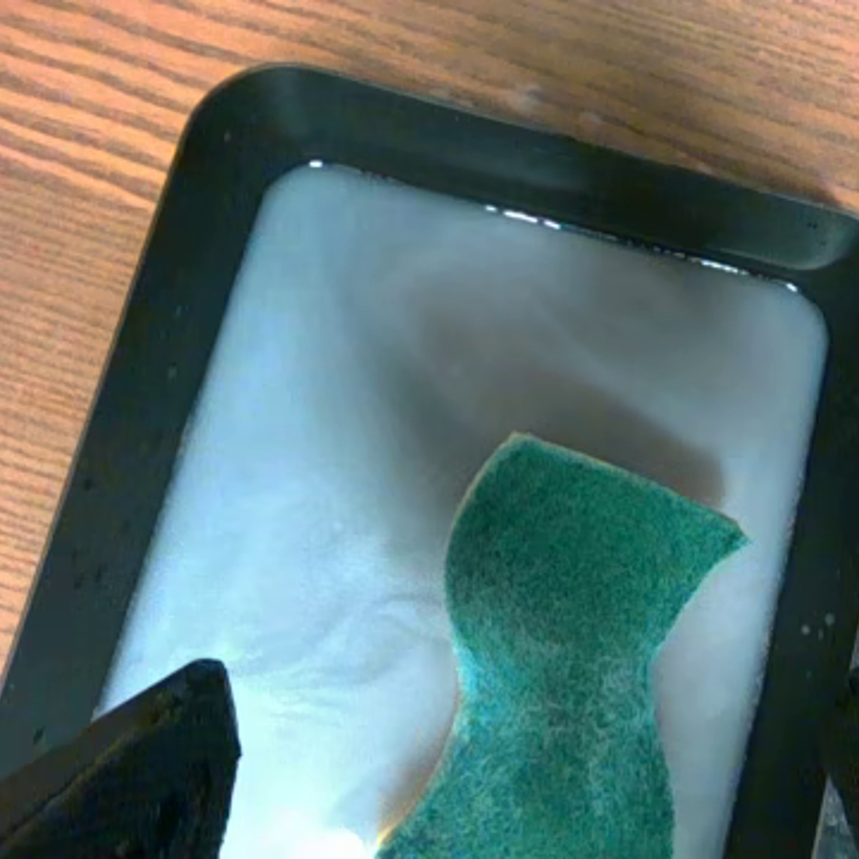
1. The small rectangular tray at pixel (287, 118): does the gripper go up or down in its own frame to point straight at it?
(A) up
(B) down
A
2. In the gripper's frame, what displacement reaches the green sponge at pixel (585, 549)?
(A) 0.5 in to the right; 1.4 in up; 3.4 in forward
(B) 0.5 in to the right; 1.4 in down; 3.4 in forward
B
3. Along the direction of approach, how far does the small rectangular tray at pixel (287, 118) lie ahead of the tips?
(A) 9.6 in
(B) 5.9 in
B
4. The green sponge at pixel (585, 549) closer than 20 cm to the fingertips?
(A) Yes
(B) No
A
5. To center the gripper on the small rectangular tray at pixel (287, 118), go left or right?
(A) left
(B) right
A
